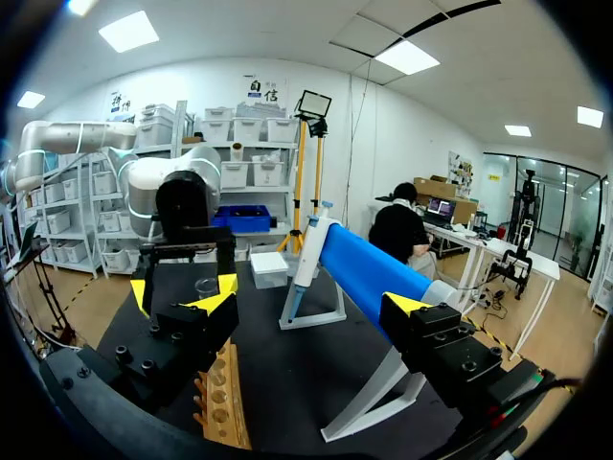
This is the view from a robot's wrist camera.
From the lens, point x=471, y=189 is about 3785 mm away.
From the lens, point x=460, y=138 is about 3288 mm away.
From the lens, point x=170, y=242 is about 212 mm away.
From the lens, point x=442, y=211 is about 1759 mm away.
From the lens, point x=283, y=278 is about 603 mm away.
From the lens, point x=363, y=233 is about 2948 mm away.
